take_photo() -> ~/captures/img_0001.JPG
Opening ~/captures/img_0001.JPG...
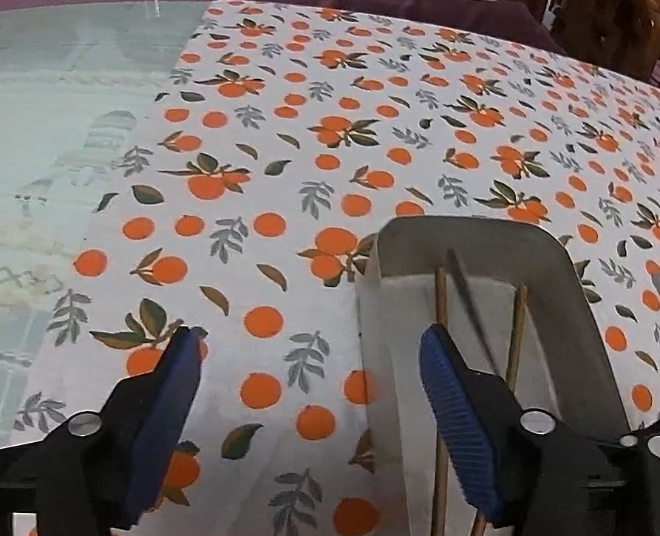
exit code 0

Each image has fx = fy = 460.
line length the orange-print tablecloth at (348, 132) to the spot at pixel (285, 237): 5.3in
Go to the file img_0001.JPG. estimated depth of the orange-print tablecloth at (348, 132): 14.9in
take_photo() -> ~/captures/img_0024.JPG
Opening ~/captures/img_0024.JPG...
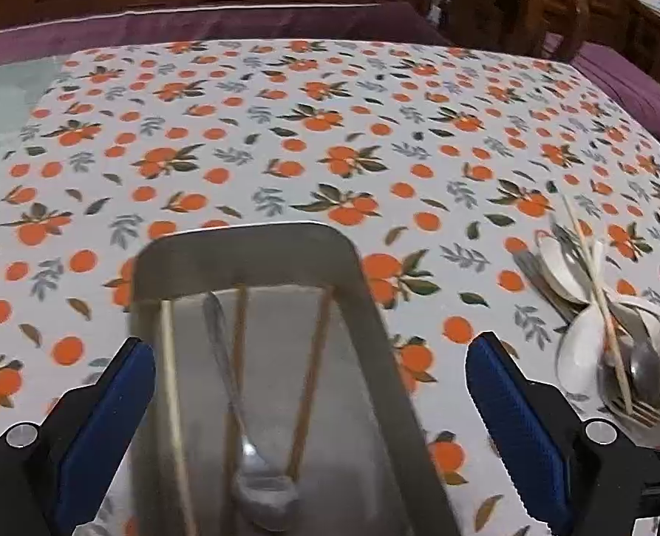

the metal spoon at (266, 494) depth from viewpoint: 7.5in
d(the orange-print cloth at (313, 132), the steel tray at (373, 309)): 9.8in
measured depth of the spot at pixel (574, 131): 19.9in
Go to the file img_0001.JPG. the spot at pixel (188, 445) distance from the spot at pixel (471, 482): 6.5in
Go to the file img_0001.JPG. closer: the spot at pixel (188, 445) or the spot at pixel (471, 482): the spot at pixel (471, 482)
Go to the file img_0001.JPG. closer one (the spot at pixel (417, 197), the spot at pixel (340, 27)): the spot at pixel (417, 197)
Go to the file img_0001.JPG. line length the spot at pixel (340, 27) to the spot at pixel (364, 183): 12.0in
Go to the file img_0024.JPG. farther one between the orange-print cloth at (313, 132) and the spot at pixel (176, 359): the orange-print cloth at (313, 132)
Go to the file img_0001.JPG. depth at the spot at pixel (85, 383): 8.5in
